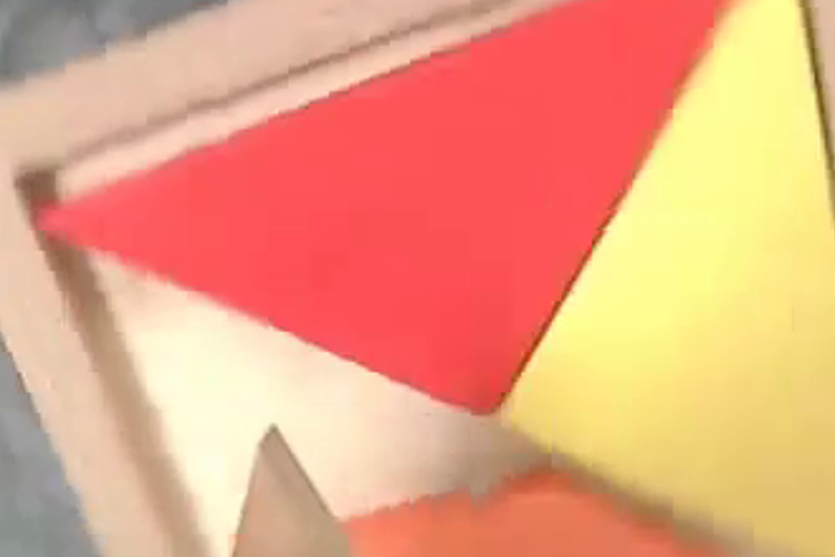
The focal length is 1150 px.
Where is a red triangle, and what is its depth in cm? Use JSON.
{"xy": [411, 219], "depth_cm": 16.1}
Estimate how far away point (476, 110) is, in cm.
15.5
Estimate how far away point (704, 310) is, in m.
0.17
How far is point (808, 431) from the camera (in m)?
0.18
